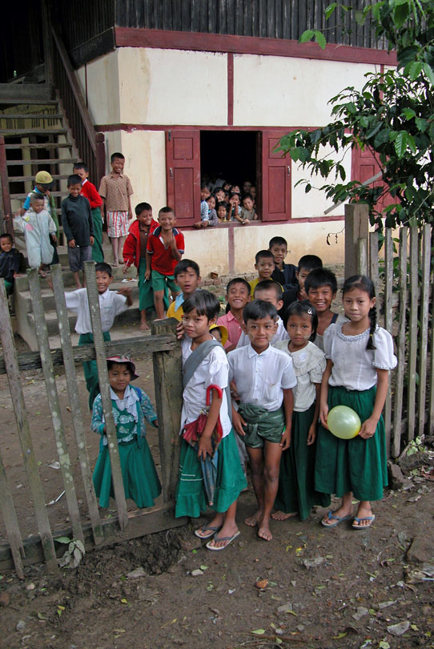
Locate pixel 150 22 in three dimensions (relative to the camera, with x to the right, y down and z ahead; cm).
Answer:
(-93, -424, 827)

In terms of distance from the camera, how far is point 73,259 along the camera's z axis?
7.46 m

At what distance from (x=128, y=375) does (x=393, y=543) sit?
1740 mm

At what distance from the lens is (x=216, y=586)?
2.96 m

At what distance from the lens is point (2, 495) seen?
2809mm

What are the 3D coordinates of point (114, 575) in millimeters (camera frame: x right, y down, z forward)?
(-524, 1288, 3018)

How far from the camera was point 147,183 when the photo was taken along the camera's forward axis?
8688 mm

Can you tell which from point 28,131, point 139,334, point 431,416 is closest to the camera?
point 431,416

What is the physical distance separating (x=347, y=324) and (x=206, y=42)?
6.93m

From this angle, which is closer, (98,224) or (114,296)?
(114,296)

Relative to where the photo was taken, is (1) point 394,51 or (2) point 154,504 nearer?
(2) point 154,504

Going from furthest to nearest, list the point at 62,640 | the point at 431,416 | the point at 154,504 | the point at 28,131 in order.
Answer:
the point at 28,131
the point at 431,416
the point at 154,504
the point at 62,640

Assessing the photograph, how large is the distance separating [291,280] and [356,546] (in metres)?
2.38

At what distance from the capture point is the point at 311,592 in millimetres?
2908

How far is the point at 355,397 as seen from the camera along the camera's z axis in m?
3.26

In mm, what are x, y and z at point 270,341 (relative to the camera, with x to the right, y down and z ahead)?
(316, 102, 3488)

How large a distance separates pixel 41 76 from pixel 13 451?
8707 mm

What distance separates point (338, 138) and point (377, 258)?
4.09 ft

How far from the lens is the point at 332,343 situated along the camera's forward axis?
3291 mm

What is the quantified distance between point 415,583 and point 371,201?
268 cm

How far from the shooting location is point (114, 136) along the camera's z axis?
8.45m

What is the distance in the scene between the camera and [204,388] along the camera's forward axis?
3.08 m

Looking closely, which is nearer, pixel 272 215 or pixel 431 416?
pixel 431 416
